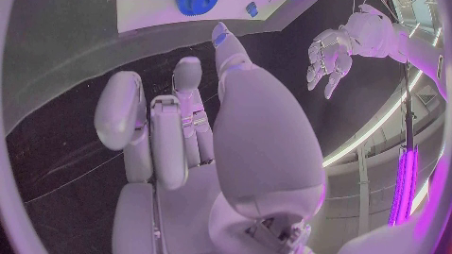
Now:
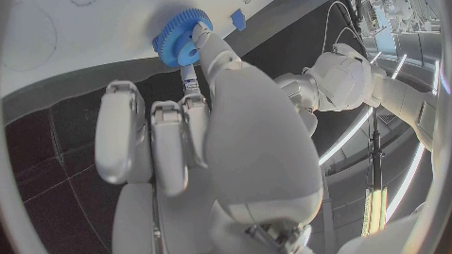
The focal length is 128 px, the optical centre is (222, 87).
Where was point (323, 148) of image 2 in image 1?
[363, 119]
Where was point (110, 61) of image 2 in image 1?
[222, 17]
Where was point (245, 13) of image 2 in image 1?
out of view
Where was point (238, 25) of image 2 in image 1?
out of view
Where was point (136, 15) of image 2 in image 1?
out of view
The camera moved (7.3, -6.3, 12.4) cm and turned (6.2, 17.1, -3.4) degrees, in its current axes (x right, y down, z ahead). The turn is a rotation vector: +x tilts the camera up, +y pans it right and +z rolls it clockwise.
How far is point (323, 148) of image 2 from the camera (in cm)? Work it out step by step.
In image 1: (363, 119)
Lens distortion: too large to triangulate
Depth ≈ 98.2 cm
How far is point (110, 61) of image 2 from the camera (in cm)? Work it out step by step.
In image 1: (222, 17)
Lens distortion: too large to triangulate
Depth ≈ 12.3 cm
